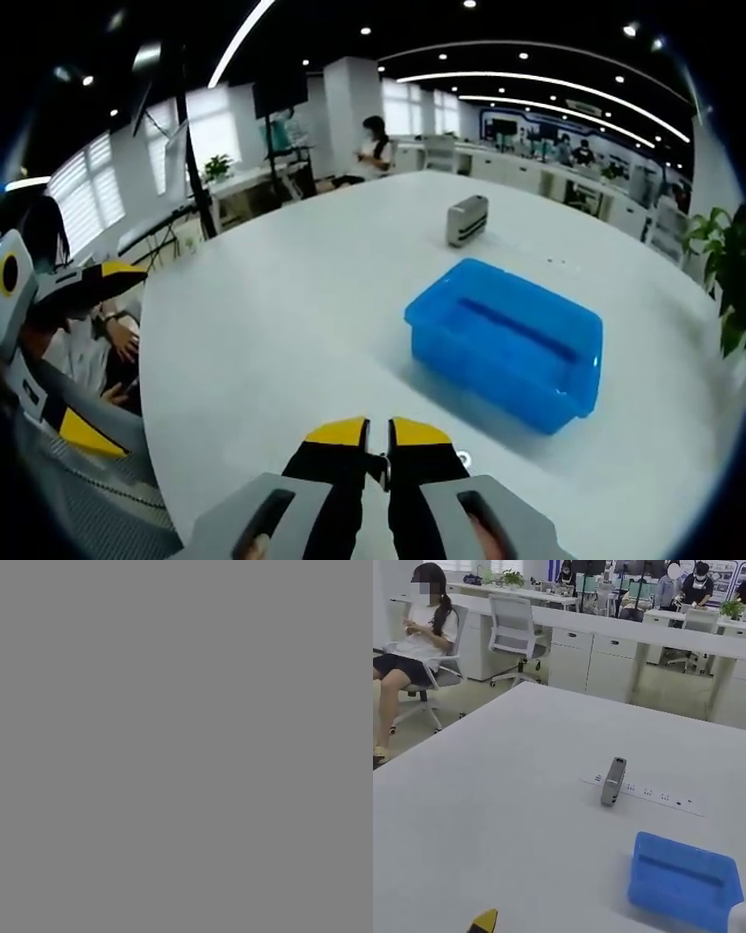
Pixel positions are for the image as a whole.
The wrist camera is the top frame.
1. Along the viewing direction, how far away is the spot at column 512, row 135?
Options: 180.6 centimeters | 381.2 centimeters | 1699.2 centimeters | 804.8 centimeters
381.2 centimeters
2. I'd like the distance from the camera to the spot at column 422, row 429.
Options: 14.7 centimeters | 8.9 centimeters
8.9 centimeters
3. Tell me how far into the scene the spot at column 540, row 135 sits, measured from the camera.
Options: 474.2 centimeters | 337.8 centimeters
337.8 centimeters
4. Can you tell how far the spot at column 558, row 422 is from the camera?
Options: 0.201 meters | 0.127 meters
0.127 meters
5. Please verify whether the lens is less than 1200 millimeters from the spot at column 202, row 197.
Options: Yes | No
Yes
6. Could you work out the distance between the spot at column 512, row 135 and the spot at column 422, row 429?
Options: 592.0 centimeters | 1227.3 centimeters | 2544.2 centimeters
592.0 centimeters
